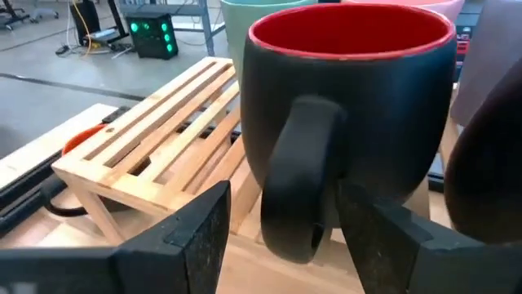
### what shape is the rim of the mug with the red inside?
round

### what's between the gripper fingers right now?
the handle of a black mug

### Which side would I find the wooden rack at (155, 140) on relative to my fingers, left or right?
left

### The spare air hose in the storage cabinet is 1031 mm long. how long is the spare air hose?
The spare air hose is 1031 mm long.

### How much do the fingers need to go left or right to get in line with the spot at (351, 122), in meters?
0.025 m right

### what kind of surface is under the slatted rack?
a light wooden tabletop

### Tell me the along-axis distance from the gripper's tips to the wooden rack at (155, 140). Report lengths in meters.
0.133 m

